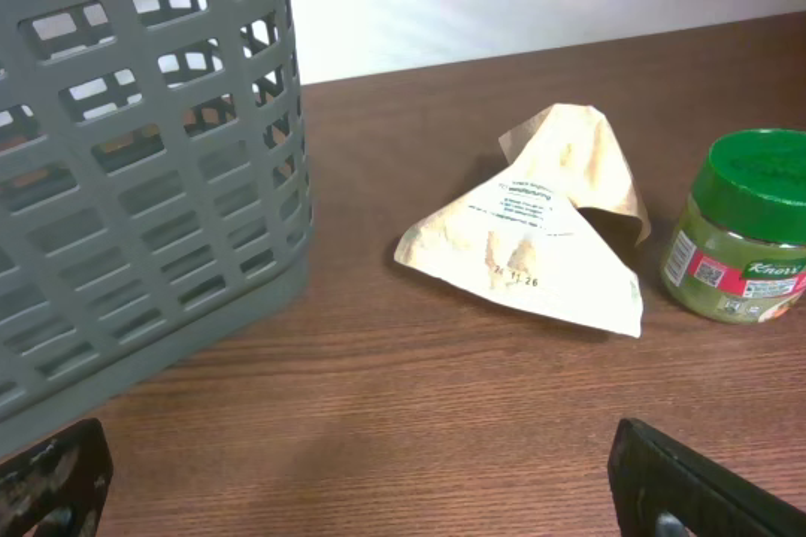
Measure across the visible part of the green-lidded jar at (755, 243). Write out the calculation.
Physical size: about 10.3 cm
Edges: (725, 321), (800, 131)
Size in pixels = sqrt((800 - 725)^2 + (321 - 131)^2) = 204 px
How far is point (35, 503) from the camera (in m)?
0.073
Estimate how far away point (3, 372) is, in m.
0.229
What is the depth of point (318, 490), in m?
0.230
